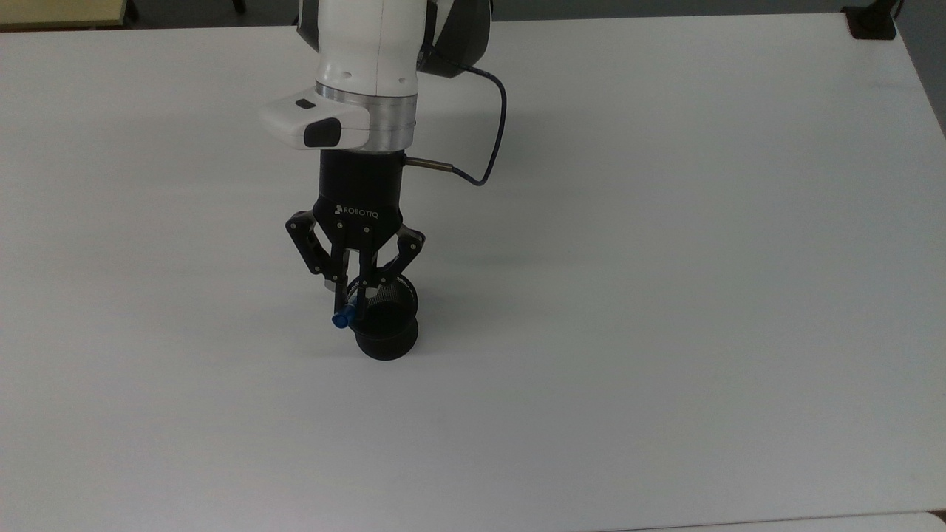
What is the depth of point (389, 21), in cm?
51.5
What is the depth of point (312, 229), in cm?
62.9
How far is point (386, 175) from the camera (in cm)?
58.1
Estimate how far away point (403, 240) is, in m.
0.63
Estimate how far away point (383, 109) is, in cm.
54.4
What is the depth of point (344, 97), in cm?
53.8
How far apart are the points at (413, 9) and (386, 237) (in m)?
0.20
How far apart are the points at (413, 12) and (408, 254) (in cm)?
21.5
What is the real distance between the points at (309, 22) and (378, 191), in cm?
15.7
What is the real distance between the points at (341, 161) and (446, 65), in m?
0.16
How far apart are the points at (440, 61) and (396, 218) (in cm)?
15.9
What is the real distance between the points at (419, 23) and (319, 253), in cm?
24.4
